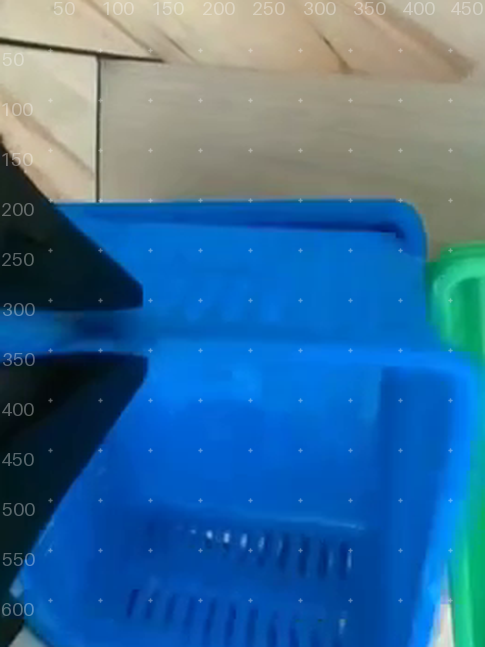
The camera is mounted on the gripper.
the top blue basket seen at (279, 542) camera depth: 240 mm
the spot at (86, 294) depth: 78 mm
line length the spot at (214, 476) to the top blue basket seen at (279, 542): 35 mm
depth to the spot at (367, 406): 202 mm
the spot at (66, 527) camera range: 213 mm
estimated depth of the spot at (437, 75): 228 mm
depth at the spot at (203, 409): 219 mm
